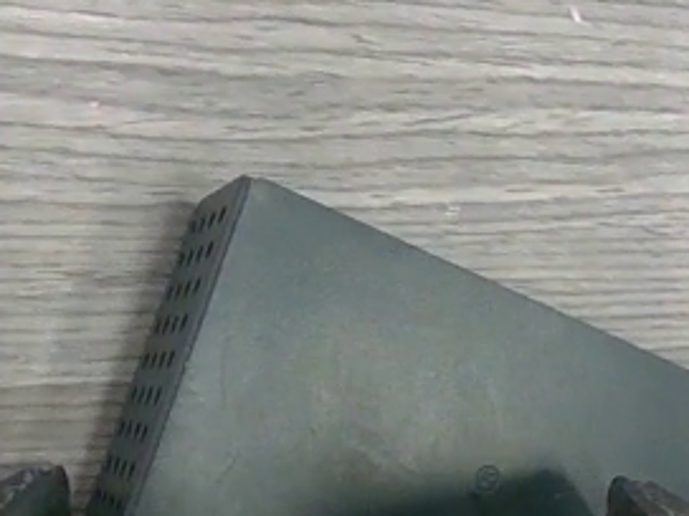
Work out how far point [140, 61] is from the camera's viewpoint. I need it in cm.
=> 16.0 cm
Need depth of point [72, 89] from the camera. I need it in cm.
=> 15.6 cm
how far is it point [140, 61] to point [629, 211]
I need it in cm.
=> 8.6 cm
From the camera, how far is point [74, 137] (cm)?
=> 15.5 cm
